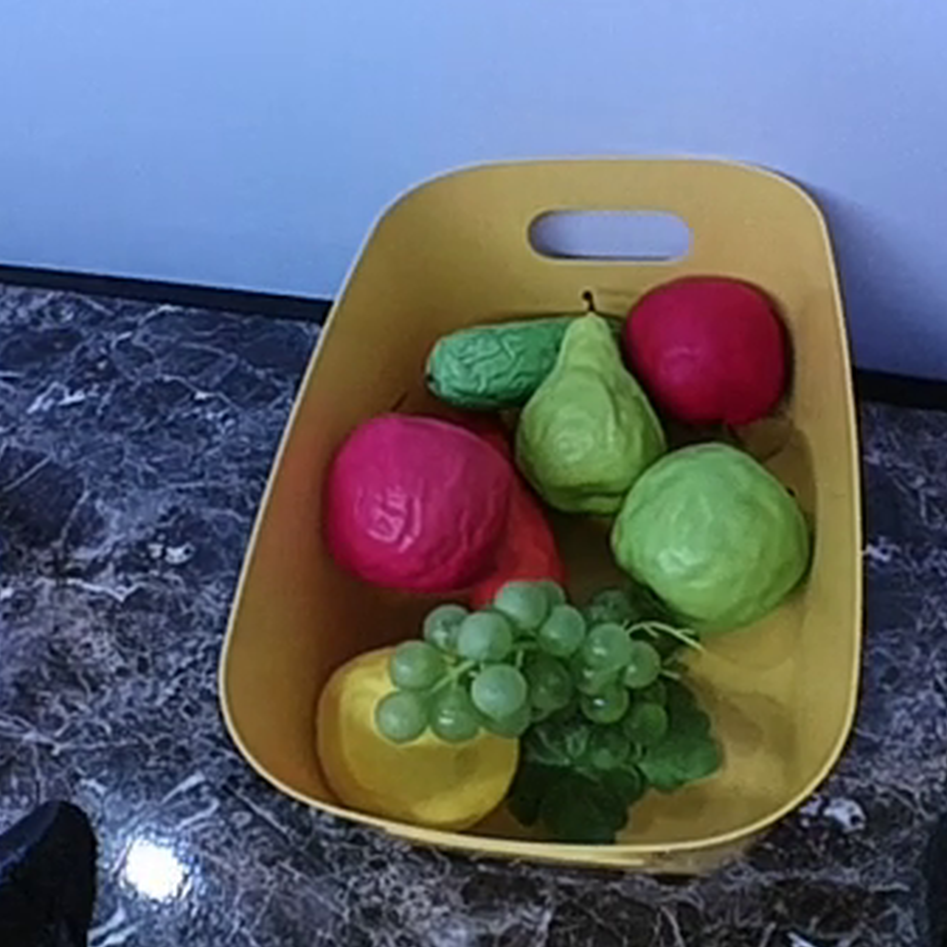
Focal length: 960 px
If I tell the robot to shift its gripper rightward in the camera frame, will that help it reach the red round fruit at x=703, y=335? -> yes
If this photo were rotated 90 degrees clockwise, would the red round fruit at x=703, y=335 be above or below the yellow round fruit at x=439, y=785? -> below
